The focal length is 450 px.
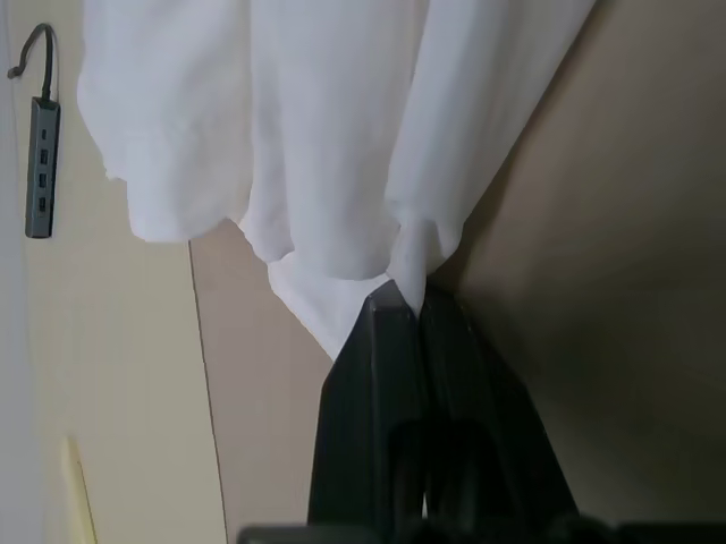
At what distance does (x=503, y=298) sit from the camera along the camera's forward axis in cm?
8.6

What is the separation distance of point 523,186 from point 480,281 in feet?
0.066

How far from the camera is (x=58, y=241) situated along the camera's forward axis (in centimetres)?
37.8

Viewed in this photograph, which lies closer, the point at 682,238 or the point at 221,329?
the point at 682,238

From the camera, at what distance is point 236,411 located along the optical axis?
171 millimetres

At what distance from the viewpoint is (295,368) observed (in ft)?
0.459

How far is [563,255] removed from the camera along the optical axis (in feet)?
0.253

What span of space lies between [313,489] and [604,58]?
0.255 ft

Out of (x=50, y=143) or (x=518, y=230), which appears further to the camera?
(x=50, y=143)

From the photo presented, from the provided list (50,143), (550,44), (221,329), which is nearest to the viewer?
(550,44)

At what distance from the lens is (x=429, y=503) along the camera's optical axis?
7.0 cm

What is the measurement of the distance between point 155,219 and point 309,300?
0.152 ft

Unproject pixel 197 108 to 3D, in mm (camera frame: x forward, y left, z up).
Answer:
(108, 39, 40)

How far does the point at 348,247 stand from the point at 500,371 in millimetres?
35

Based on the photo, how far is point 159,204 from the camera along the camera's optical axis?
4.57 inches

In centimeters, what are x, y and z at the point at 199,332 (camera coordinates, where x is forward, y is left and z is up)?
(18.8, 6.8, -2.4)

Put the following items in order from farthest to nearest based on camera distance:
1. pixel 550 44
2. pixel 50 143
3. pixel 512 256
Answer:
pixel 50 143
pixel 512 256
pixel 550 44

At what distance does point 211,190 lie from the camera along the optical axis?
11.6 cm

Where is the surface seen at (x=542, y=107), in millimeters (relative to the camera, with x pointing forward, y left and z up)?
(75, -31, 28)

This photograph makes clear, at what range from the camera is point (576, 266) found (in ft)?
0.249

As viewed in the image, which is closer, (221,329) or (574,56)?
(574,56)

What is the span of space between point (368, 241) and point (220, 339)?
11.3 centimetres
